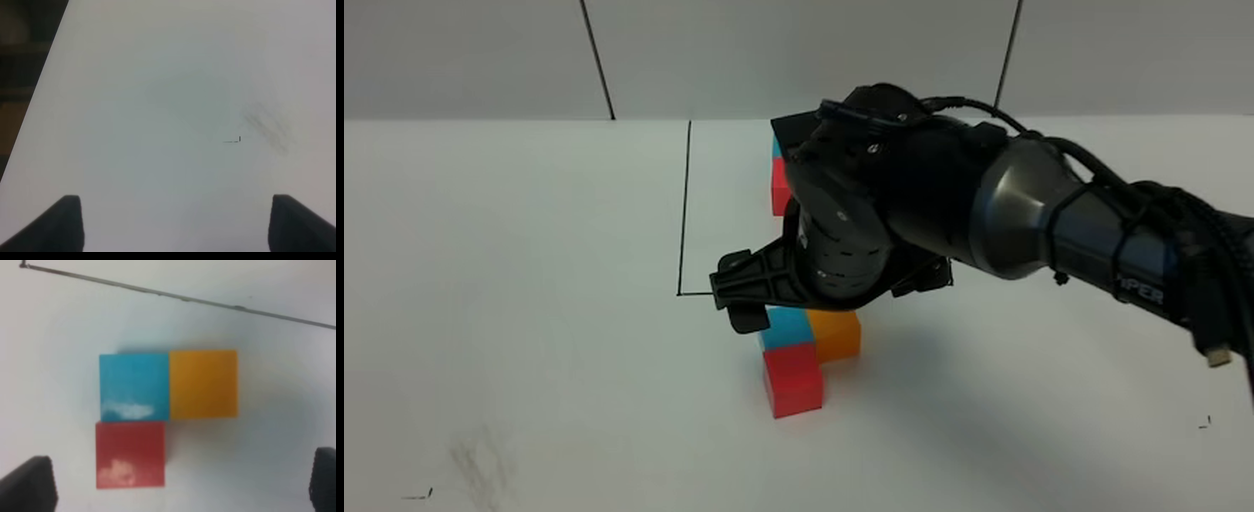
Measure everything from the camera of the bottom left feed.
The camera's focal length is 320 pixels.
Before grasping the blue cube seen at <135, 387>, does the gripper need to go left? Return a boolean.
true
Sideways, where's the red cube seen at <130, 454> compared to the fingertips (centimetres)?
Something like 2.3 centimetres left.
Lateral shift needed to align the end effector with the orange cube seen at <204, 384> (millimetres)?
20 millimetres right, more or less.
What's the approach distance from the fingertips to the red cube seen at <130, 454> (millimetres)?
About 52 millimetres along the axis.
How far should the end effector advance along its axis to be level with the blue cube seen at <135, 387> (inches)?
2.8 inches or so.
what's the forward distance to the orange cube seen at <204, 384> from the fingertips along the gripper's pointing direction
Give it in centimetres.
7.0 centimetres ahead.
